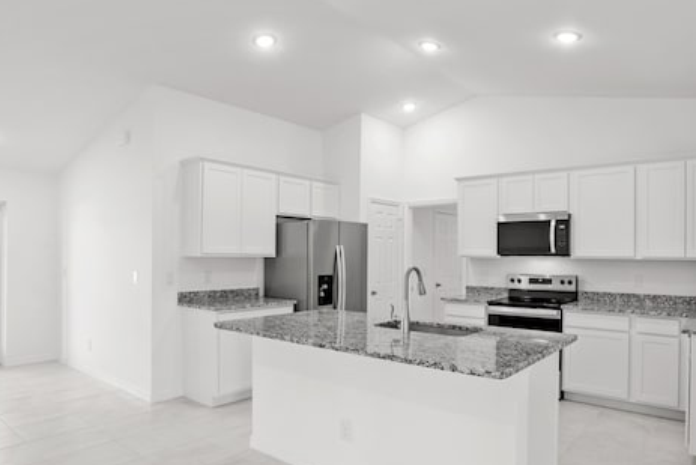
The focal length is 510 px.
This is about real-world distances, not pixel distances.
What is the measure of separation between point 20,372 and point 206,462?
3889mm

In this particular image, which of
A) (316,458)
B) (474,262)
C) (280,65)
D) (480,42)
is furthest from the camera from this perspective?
(474,262)

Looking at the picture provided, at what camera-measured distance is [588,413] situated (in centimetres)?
421

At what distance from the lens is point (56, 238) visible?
666 cm

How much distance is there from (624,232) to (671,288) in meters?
0.72

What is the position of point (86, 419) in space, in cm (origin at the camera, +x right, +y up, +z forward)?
(-217, -156, 427)

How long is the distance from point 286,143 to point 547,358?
4.32 meters

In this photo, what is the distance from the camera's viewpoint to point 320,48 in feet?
15.2

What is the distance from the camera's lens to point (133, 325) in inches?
199

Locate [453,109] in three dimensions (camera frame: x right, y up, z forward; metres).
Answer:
(1.29, 1.49, 6.19)

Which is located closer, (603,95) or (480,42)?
(480,42)

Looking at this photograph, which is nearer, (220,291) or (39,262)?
(220,291)

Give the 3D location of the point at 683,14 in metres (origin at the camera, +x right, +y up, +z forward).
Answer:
(1.87, 1.21, 2.79)

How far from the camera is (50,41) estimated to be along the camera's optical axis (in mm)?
4072

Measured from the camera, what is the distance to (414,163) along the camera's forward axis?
657 centimetres

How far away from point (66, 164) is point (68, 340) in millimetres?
2146

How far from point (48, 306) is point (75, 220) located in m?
1.21

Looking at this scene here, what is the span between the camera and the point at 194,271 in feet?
16.8

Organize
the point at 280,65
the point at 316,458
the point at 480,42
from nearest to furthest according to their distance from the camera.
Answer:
the point at 316,458
the point at 480,42
the point at 280,65

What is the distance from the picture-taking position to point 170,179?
196 inches

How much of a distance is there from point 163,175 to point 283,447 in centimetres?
288

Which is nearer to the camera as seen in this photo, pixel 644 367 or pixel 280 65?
pixel 644 367

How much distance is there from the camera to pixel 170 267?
4.94m
